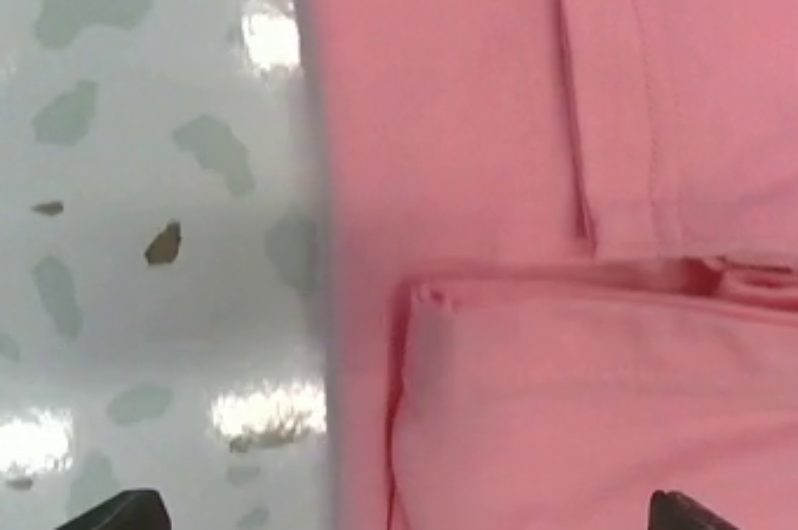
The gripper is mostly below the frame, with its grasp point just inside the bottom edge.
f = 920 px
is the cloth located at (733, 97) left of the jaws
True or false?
False
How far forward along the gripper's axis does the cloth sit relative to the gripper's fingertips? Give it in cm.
10.8cm
